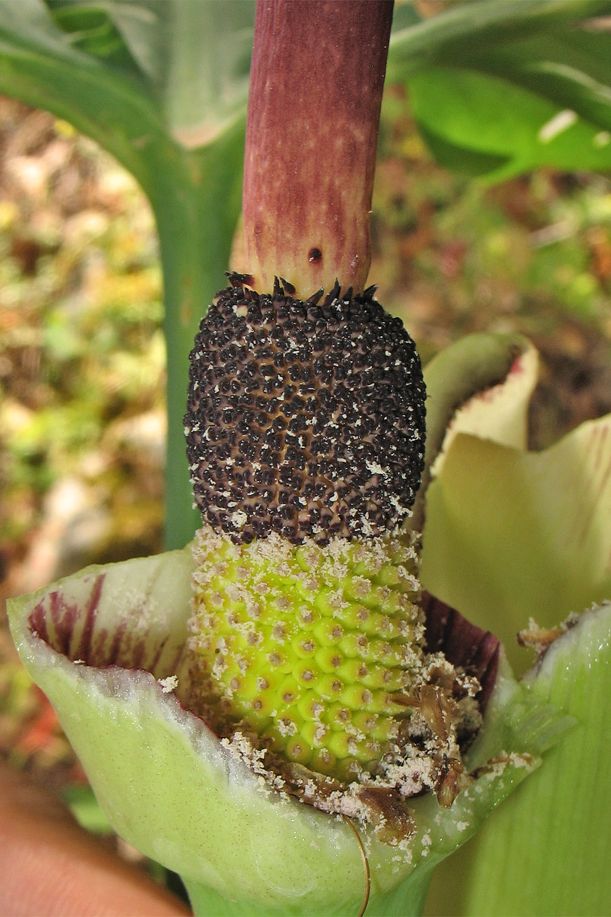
how wide the yellow-green spadix section near column 309, row 642 is? Answer in a sentence.
The real-world width of the yellow-green spadix section near column 309, row 642 is close to 0.022 m.
how wide the green plant stem near column 191, row 287 is? Answer in a sentence.
The real-world width of the green plant stem near column 191, row 287 is close to 0.006 m.
How far into the scene is the yellow-green spadix section near column 309, row 642, counting from the camera? Answer in a sentence.
By my estimate, the yellow-green spadix section near column 309, row 642 is 0.103 m from the camera.
